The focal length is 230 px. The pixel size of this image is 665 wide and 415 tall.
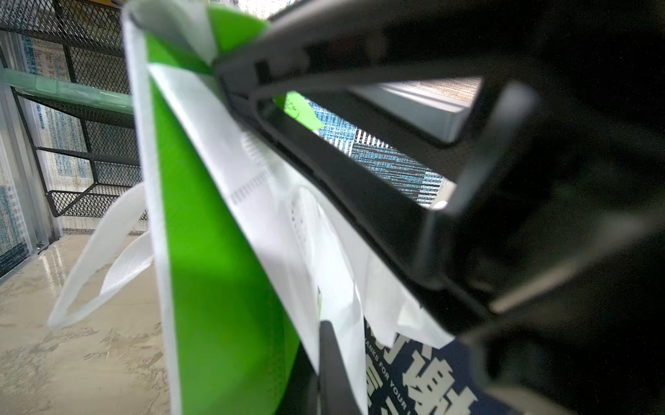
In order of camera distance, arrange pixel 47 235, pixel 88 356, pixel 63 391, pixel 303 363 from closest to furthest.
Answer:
pixel 303 363 → pixel 63 391 → pixel 88 356 → pixel 47 235

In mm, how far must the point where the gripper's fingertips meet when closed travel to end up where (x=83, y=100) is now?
421

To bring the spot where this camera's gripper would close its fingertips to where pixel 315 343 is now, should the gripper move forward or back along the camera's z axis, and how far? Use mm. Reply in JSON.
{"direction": "back", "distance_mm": 19}

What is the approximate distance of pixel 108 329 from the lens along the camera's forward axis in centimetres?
31.7

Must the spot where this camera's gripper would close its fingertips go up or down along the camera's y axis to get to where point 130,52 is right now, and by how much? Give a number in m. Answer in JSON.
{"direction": "up", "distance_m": 0.075}

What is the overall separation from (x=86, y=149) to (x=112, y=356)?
1.239 feet

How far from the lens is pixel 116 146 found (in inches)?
18.26

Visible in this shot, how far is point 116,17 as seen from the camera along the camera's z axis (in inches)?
11.58

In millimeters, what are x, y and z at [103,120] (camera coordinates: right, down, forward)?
(-391, -136, 417)

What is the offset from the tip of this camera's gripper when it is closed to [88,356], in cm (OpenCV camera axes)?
(-28.4, 12.8, 18.8)

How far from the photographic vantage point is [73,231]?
18.92 inches

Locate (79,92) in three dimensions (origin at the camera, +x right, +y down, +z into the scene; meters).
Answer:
(-0.320, -0.135, 0.307)

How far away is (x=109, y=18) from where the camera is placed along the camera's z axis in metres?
0.293

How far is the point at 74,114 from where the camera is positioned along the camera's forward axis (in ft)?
1.283

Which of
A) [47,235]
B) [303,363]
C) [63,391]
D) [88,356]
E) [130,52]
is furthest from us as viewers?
[47,235]

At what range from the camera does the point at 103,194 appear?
47.0cm

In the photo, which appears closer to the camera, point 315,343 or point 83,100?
point 315,343

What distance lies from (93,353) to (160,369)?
0.085 m

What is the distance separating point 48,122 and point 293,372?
2.073 feet

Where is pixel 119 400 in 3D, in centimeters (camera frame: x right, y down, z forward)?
(-21.8, 20.2, 25.1)

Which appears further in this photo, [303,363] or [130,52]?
[303,363]

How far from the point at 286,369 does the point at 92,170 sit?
595mm

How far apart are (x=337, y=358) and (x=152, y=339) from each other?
0.362m

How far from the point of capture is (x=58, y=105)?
1.097 feet

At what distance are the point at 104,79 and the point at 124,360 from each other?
0.436 metres

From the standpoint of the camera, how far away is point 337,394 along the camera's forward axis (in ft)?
0.201

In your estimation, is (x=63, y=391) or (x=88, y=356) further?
(x=88, y=356)
